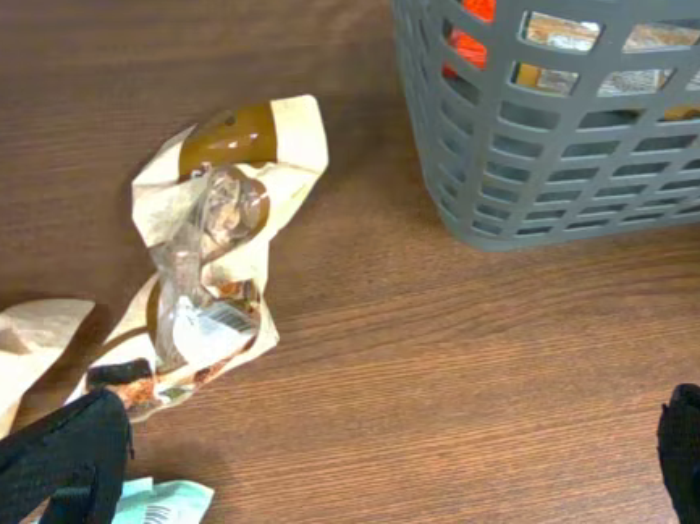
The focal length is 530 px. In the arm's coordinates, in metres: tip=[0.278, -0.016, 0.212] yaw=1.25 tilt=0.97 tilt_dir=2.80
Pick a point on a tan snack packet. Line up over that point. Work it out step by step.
Tan snack packet: pixel (223, 183)
Spot straight below the gripper: (390, 491)
Offset right in the image ~ -0.106 m
Offset up in the image ~ 0.164 m
Image right, in the arm's axes = (cos(yaw), sin(yaw)) = (cos(1.25), sin(1.25)) = (0.315, 0.949)
Image up, in the arm's axes = (-sin(yaw), cos(yaw)) = (-0.949, 0.315)
Move = offset right * image right + offset up * image up = -0.106 * (0.315, 0.949) + 0.164 * (-0.949, 0.315) = (-0.189, -0.049) m
Goal = tip + move = (0.278, -0.016) + (-0.189, -0.049) = (0.089, -0.065) m
Distance to move = sqrt((-0.189)**2 + (-0.049)**2) = 0.195 m
Lined up already (within 0.02 m)? 0.195 >= 0.02, so no
